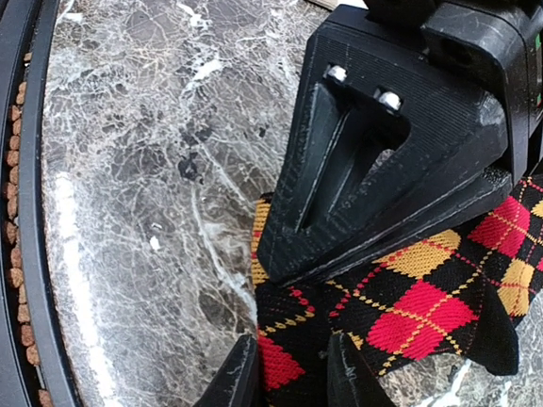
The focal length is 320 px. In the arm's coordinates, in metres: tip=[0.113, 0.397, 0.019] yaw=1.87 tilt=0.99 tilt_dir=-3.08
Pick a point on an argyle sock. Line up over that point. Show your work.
Argyle sock: pixel (455, 292)
Where the gripper would land: (294, 348)
Gap right in the picture ≈ 0.076 m
Gap up in the picture ≈ 0.018 m
Picture right, in the arm's axes = (cos(yaw), sin(yaw)) = (cos(1.87), sin(1.87)) = (-0.295, 0.956)
Picture up, in the arm's axes = (-sin(yaw), cos(yaw)) = (-0.956, -0.295)
Move = gap right × picture right + gap up × picture up = 0.076 × (-0.295, 0.956) + 0.018 × (-0.956, -0.295) = (-0.040, 0.067) m
Goal = tip + move = (0.113, 0.397) + (-0.040, 0.067) = (0.073, 0.464) m
Length of the move = √((-0.040)² + 0.067²) = 0.078 m
Already lined up (within 0.02 m)? 0.078 ≥ 0.02, so no
